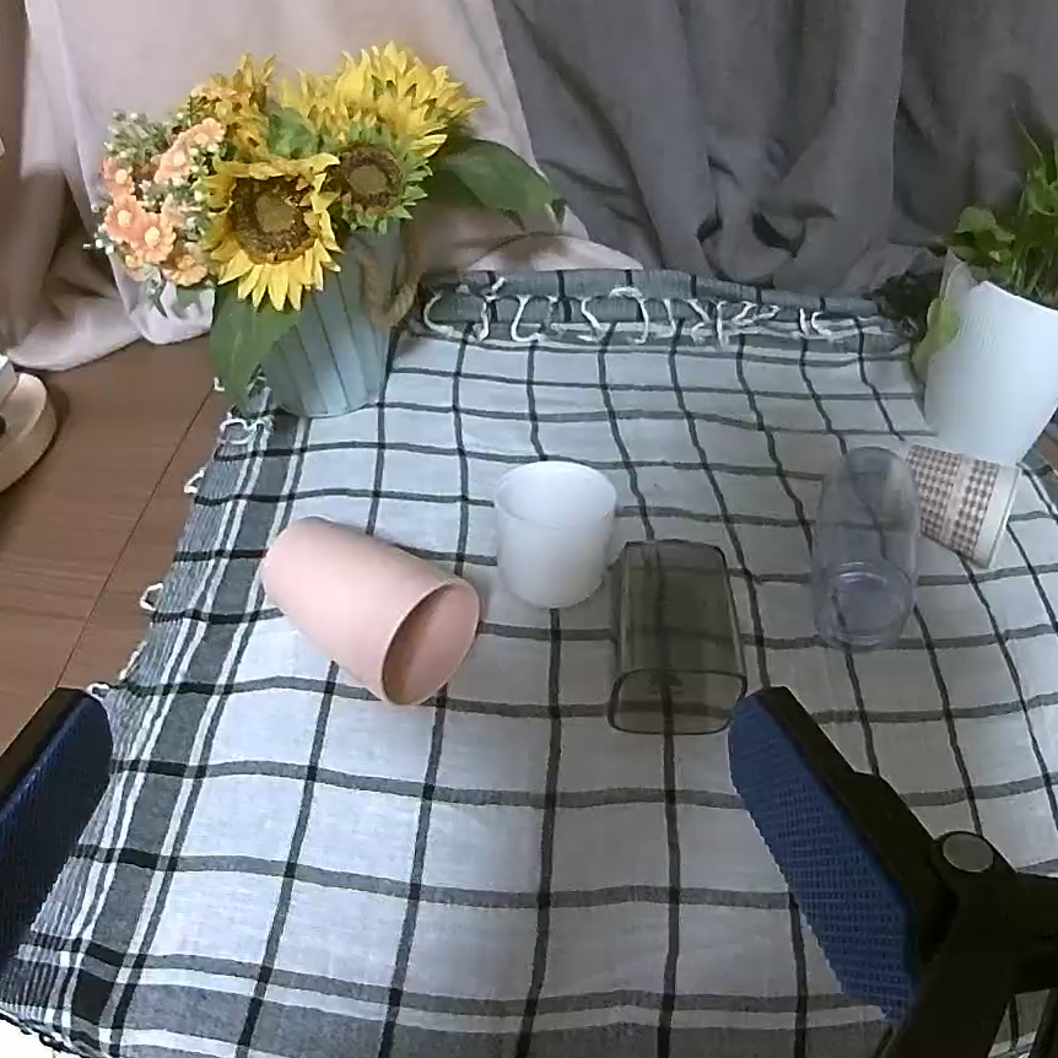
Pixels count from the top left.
- To approach the patterned paper cup located at <966, 497>, should a gripper at the image's centre head left or right in the picture?
- right
- To slide the patterned paper cup located at <966, 497> horizontally in the image until it touches the pink cup located at <374, 611>, which way does the patterned paper cup located at <966, 497> move, left or right?
- left
- Which direction, left or right, is a sideways-moving arm going if it passes over the smoky square cup located at <675, 654> before the sunflower vase?
- left
- If the robot visits the sunflower vase first and then the smoky square cup located at <675, 654>, which way does it travel between them, right or left?
- right
- Sorting objects by depth in ascending order, with depth measured from the camera, which comes last, the sunflower vase or the pink cup located at <374, 611>?
- the sunflower vase
